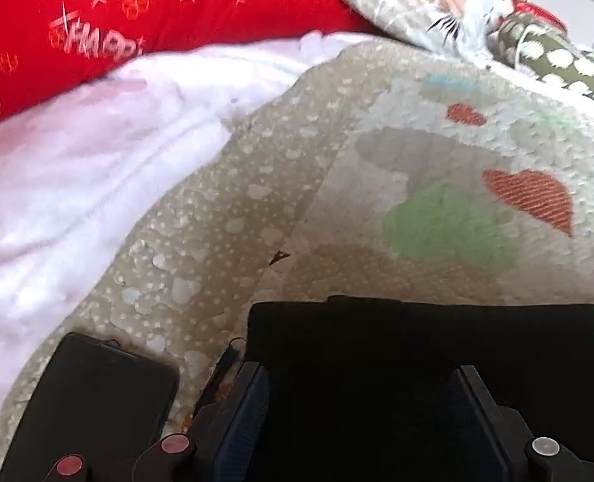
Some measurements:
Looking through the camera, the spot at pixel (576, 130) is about 37.1 cm away.
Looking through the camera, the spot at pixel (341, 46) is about 52.8 cm away.
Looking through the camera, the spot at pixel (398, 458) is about 11.6 cm away.
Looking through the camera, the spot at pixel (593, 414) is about 12.1 cm away.
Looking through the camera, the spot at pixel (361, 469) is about 11.6 cm away.
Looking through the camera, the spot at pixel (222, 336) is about 19.2 cm away.
